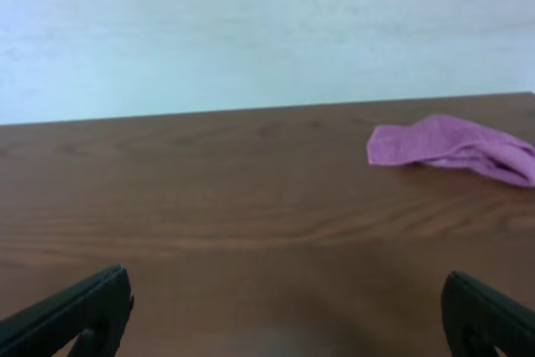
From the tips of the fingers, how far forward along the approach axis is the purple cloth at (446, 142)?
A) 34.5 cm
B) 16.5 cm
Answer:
A) 34.5 cm
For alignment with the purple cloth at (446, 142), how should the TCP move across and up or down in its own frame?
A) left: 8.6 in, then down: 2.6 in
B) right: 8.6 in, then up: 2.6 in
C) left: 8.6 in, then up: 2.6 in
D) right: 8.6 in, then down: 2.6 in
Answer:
D) right: 8.6 in, then down: 2.6 in
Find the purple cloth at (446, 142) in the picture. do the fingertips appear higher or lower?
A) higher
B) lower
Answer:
B) lower
